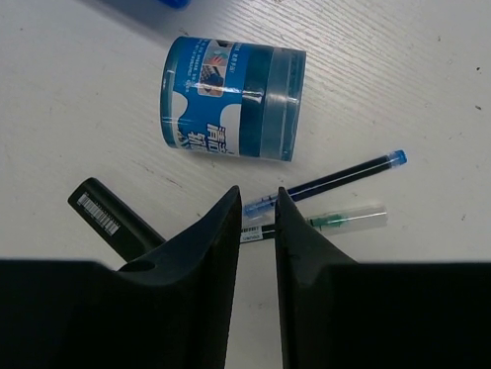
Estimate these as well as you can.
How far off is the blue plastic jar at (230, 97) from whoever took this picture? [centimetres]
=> 19.1cm
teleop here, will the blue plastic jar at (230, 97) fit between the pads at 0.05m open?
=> nope
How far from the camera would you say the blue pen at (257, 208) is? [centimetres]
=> 25.8cm
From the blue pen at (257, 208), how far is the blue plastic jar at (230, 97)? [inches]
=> 3.7in
